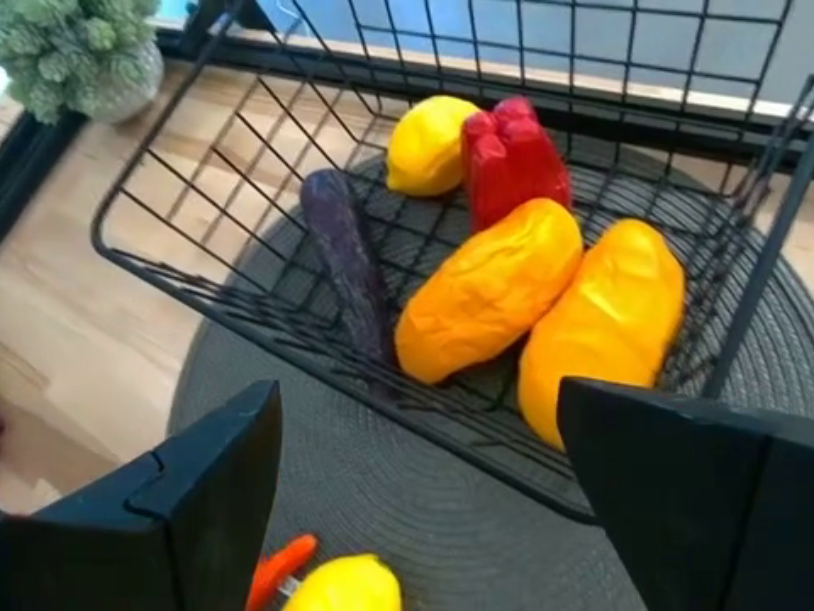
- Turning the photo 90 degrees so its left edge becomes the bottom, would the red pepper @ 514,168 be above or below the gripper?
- Above
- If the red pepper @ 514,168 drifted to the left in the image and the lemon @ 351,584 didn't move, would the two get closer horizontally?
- Yes
